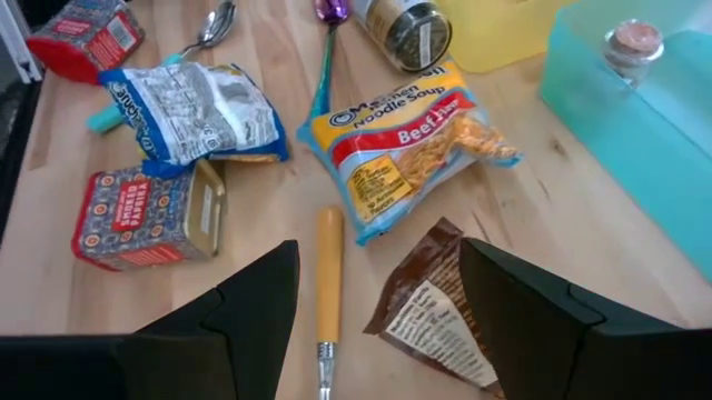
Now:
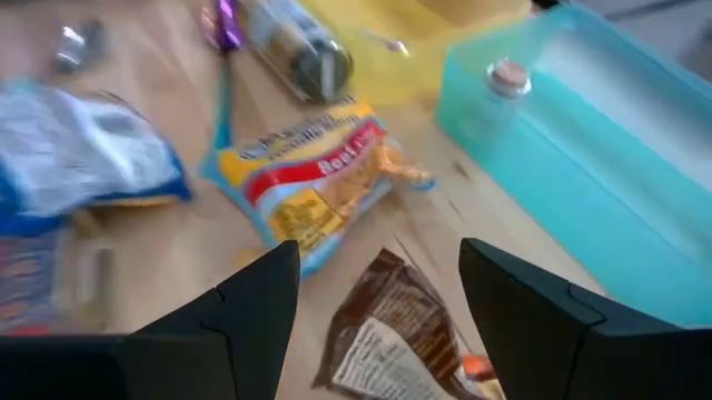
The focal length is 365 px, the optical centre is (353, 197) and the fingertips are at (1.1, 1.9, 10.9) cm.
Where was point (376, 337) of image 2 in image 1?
[430, 300]
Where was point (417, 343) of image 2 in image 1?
[468, 312]
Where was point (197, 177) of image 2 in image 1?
[295, 140]
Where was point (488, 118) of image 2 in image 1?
[599, 90]
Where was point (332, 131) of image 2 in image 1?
[415, 102]
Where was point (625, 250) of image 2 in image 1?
out of view
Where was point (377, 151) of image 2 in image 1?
[457, 123]
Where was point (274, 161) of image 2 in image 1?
[357, 129]
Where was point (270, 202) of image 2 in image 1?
[351, 166]
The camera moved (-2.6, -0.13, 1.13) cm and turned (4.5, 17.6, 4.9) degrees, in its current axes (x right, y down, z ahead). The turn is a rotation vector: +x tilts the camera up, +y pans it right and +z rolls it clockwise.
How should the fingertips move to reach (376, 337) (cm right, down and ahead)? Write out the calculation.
In image 1: (430, 300)
Lens distortion: small
Corrected for the turn = (430, 300) rotated by (-4.5, -17.6, -4.9) degrees = (327, 327)
Shift in x = 327 - 376 = -49 px
Pixels from centre = 327 - 353 = -26 px
Depth = (focal length * move right - pixels from centre * move ahead) / shift = (365 * (-2.6) - (-26) * 1.13) / (-49) = (-949 - (-29.38)) / (-49) = -919.62 / (-49) = 18.8 cm
Right of the camera = (x - centre x) * depth / focal length = (376 - 353) * 18.8 / 365 = 1.2 cm
Down from the camera = (y - centre y) * depth / focal length = (337 - 197) * 18.8 / 365 = 7.2 cm
From the fingertips = (right, down, depth) - fingertips = (1.2, 7.2, 18.8) - (1.1, 1.9, 10.9) = (0.1, 5.3, 7.9) cm
Between the fingers? no
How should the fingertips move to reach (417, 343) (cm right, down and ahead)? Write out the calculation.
In image 1: (468, 312)
Lens distortion: small
Corrected for the turn = (468, 312) rotated by (-4.5, -17.6, -4.9) degrees = (364, 332)
Shift in x = 364 - 417 = -53 px
Pixels from centre = 364 - 353 = 11 px
Depth = (focal length * move right - pixels from centre * move ahead) / shift = (365 * (-2.6) - 11 * 1.13) / (-53) = (-949 - 12.43) / (-53) = -961.43 / (-53) = 18.1 cm
Right of the camera ~ 3.2 cm
Down from the camera ~ 7.4 cm
From the fingertips = (right, down, depth) - fingertips = (3.2, 7.4, 18.1) - (1.1, 1.9, 10.9) = (2.1, 5.5, 7.2) cm
Between the fingers? no
